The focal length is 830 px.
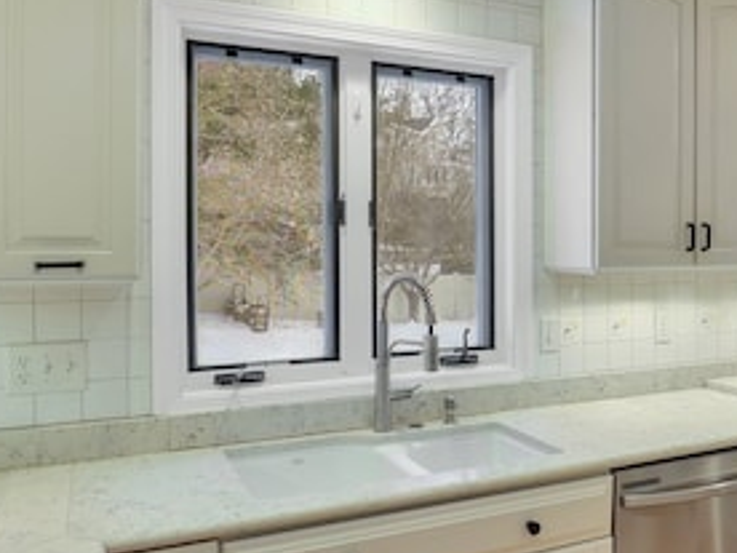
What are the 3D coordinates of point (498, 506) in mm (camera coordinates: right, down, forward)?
(296, 518, 1880)

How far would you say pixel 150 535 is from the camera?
1.68 meters

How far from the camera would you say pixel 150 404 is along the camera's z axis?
2281 millimetres

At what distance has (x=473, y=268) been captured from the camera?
2.69 metres

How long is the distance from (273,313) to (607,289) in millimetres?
1081

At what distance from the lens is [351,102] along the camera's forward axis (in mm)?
2493

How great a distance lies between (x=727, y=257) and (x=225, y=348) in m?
1.53

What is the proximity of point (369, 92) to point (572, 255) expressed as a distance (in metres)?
0.77

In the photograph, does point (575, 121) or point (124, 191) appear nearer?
point (124, 191)

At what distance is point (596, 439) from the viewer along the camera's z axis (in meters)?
2.16

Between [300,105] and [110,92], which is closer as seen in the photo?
[110,92]

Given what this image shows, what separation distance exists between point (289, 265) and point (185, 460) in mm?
606

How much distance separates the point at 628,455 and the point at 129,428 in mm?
1236

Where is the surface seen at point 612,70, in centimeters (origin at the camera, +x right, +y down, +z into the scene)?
(71, -61, 235)

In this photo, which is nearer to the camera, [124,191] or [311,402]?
[124,191]

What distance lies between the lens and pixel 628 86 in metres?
2.37

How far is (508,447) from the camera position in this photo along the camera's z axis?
92.7 inches

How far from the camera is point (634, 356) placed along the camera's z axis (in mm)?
2761

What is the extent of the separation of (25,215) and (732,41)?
2028 millimetres

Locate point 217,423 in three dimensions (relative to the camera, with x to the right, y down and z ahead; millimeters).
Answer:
(-368, 379, 2321)

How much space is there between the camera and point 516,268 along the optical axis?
261 cm
